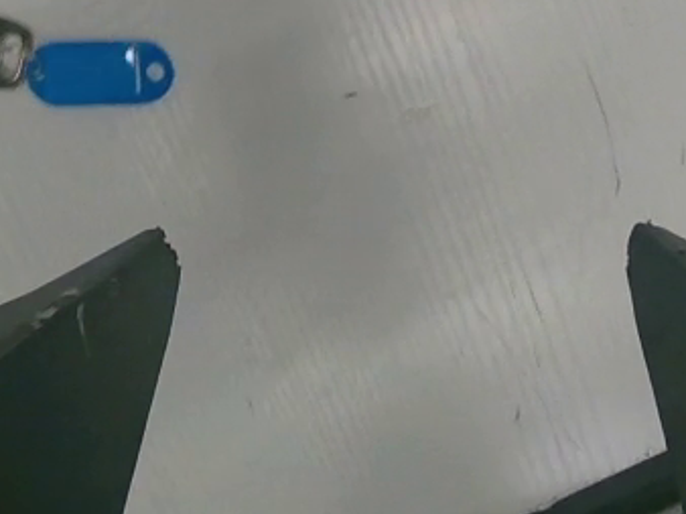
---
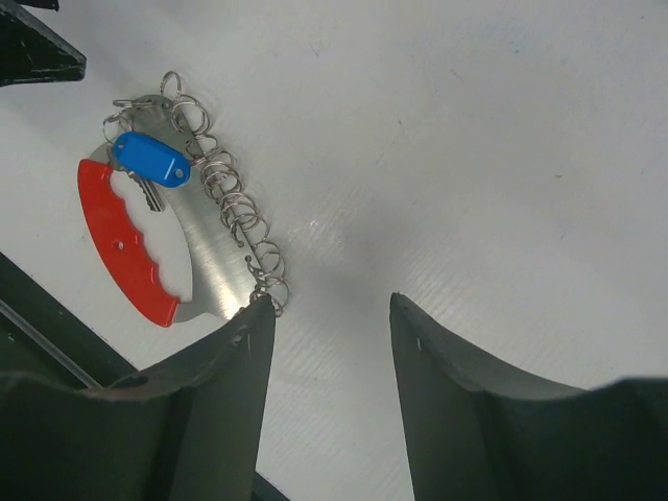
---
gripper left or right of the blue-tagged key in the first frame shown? Right.
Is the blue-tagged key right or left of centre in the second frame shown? Left.
